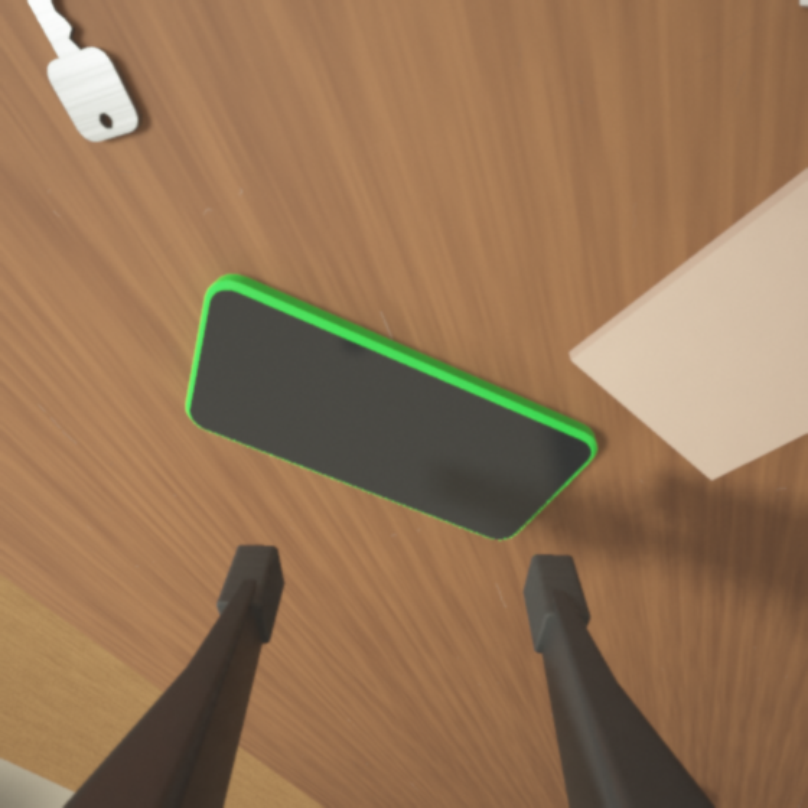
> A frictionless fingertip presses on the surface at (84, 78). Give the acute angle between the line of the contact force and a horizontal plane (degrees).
90
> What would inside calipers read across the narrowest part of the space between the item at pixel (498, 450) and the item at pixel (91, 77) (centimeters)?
4
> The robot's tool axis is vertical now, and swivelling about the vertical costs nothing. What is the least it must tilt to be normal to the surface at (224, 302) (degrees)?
0
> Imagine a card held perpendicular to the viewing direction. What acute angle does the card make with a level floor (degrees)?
39
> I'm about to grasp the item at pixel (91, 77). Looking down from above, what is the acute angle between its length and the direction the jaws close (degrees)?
75
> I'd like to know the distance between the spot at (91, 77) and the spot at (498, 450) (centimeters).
16
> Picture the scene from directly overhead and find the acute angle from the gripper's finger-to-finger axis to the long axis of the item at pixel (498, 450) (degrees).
22
